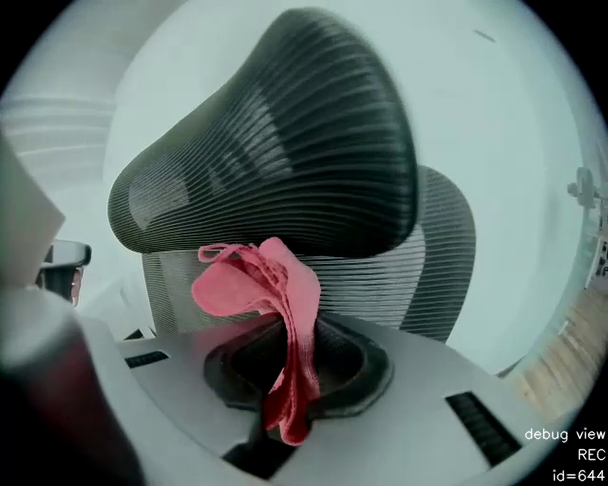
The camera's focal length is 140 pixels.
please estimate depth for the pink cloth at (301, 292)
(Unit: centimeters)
9.0
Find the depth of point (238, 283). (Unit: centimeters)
10.6
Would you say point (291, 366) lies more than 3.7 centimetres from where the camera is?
Yes
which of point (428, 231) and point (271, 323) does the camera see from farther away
point (428, 231)
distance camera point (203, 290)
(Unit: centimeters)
10.7
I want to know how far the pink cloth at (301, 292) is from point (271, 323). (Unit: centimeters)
2.7
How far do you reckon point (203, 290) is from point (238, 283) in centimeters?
3.7
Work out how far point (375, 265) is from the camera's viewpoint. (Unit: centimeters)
12.1
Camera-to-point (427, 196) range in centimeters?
10.0
